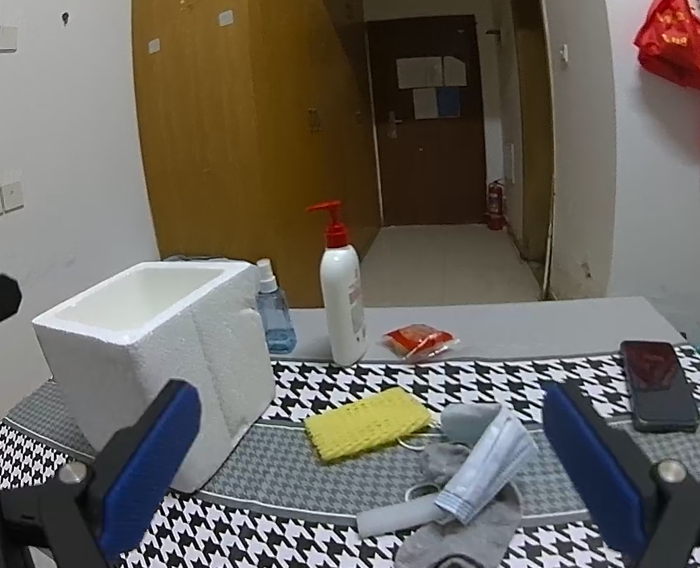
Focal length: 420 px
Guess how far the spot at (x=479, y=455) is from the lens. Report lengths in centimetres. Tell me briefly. From the lens, the spot at (x=479, y=455) is about 26.4 centimetres away.
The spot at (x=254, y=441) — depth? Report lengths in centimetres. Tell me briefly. The spot at (x=254, y=441) lies at roughly 38.9 centimetres from the camera.
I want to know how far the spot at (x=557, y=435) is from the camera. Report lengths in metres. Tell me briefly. The spot at (x=557, y=435) has a depth from the camera of 0.095 metres.
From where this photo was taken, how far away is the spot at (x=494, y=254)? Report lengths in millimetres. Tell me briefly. The camera is separated from the spot at (x=494, y=254) by 3055 millimetres.
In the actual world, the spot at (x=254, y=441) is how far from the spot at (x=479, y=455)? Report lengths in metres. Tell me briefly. The Euclidean distance from the spot at (x=254, y=441) to the spot at (x=479, y=455) measures 0.228 metres.
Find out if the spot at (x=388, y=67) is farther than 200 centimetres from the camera yes
